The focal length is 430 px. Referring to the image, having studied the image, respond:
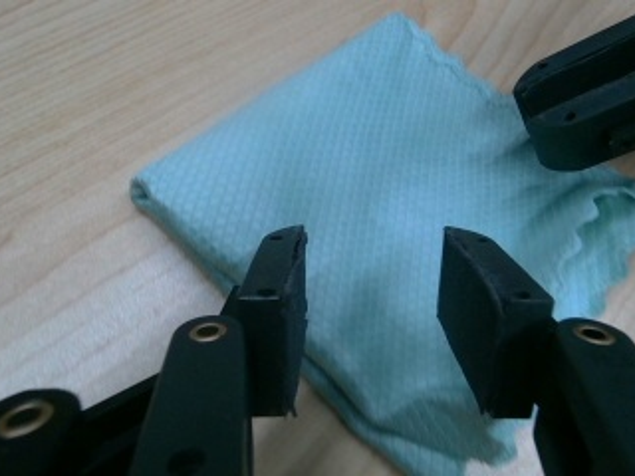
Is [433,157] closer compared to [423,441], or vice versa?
[423,441]

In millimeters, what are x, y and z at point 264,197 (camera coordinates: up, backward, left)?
(11, -119, 14)

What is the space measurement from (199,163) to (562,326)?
0.344ft

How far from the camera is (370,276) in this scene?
0.120m

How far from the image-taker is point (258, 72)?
0.162m

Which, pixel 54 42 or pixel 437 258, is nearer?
pixel 437 258

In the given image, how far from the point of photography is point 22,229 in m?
0.124

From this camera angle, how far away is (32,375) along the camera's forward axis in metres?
0.107

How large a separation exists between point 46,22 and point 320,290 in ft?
0.479

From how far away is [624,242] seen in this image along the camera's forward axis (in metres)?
0.143

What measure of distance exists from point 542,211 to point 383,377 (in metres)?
0.084

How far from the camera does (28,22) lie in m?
0.160

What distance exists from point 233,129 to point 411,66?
0.077 m

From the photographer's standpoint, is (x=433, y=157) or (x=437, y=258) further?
(x=433, y=157)

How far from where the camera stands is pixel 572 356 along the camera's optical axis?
60mm

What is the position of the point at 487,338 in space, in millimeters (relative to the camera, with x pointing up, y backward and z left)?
(-17, -73, -29)

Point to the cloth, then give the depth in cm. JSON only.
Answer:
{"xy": [358, 167], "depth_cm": 14.3}

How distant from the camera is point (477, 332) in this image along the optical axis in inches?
3.04
